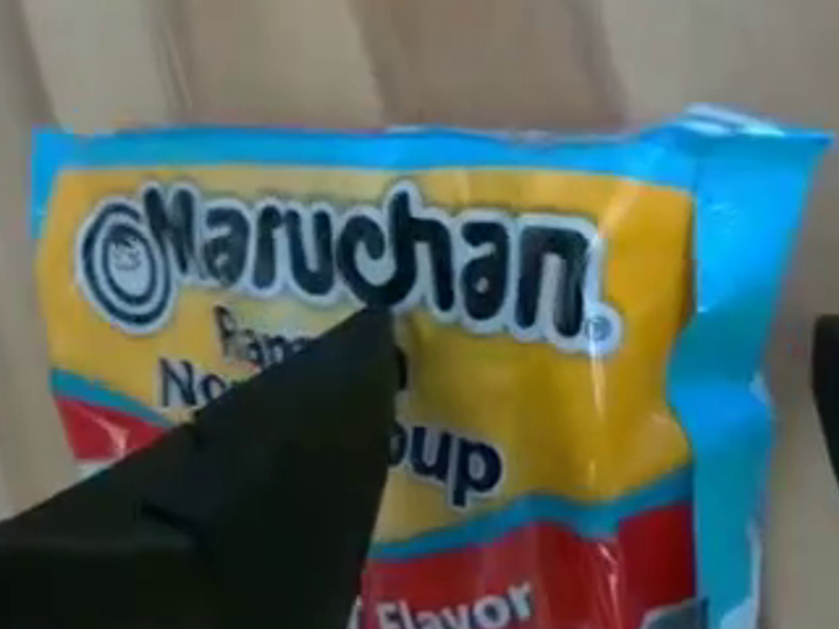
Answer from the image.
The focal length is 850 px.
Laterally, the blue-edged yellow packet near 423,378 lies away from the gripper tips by 0.024 meters left.
